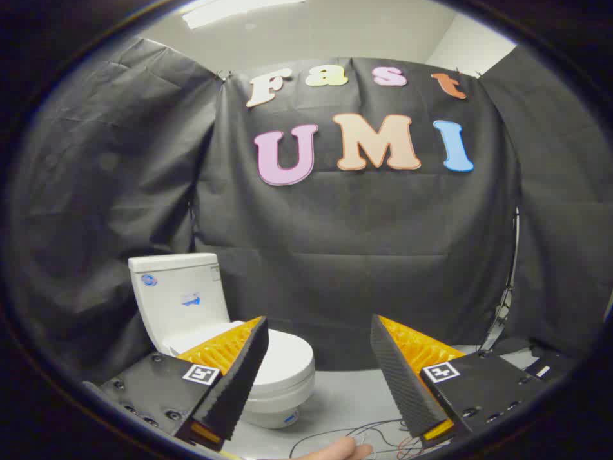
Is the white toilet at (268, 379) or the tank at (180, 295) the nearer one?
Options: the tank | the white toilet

the white toilet

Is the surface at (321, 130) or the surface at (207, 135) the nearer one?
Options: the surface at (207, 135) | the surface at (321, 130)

the surface at (321, 130)

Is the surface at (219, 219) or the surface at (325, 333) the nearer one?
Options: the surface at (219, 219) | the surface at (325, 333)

the surface at (325, 333)

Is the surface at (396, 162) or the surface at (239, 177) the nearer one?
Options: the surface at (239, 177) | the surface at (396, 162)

the surface at (396, 162)

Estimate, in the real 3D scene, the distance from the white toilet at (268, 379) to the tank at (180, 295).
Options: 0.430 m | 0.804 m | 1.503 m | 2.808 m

0.430 m

